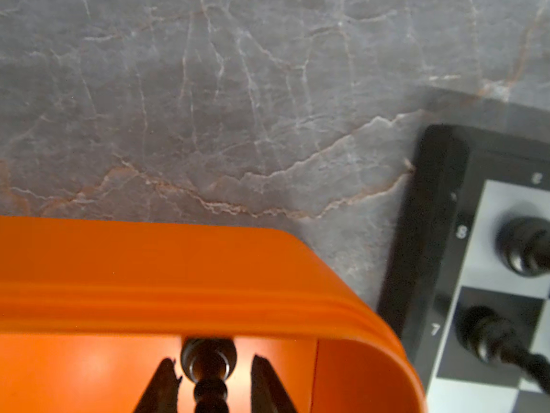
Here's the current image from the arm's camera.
Measured in 3D, the distance from the orange tray at (57,275) to the point at (305,155) is 3.3 inches.
The point at (25,410) lies at a distance from the point at (524,399) of about 7.0 inches.
The camera depth at the point at (524,399) is 5.3 inches.
Of the orange tray at (57,275) and the point at (419,92), the lower depth value goes to the orange tray at (57,275).
The range from the camera to the point at (25,410) is 4.1 inches.
The depth of the point at (311,364) is 5.0 inches.
The depth of the point at (305,155) is 4.6 inches.
